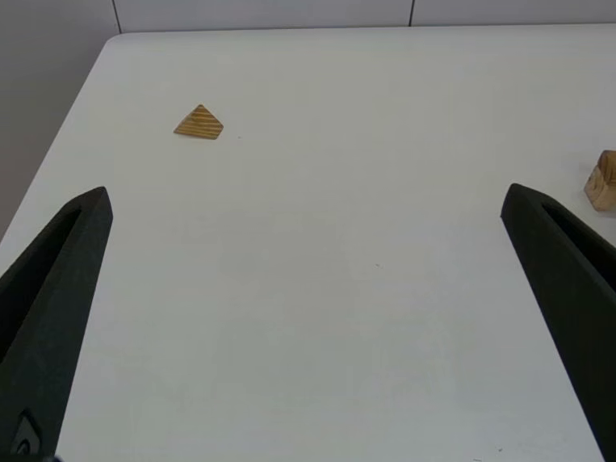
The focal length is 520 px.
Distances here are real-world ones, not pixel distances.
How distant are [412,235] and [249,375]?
18.4 cm

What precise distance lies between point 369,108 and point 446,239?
20.2 centimetres

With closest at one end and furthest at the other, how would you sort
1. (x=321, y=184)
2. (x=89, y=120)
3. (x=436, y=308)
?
(x=436, y=308), (x=321, y=184), (x=89, y=120)

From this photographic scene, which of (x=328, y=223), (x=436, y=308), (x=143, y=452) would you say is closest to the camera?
(x=143, y=452)

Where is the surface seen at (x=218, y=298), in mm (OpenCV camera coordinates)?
(-68, 51, 392)

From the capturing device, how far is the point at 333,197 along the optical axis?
475 millimetres

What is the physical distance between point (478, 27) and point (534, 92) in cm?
17.2

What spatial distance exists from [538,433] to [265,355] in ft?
0.584

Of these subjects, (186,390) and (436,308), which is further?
(436,308)

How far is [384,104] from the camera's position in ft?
1.916

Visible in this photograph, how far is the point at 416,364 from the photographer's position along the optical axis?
35.9cm

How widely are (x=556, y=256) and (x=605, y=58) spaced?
682mm

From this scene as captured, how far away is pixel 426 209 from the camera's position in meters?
0.466

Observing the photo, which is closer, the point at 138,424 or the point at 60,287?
the point at 60,287

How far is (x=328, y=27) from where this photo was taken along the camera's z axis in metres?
0.719

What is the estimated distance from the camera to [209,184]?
0.485 metres

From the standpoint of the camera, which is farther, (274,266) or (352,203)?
(352,203)

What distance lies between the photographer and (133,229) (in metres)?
0.442

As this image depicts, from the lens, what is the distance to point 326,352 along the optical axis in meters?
0.364

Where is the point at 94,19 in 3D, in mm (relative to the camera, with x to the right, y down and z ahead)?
(-295, -292, 696)

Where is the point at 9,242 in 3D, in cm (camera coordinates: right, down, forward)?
(-25.3, 1.0, 42.5)

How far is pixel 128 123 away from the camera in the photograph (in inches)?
21.75

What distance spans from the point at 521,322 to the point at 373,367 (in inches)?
4.58
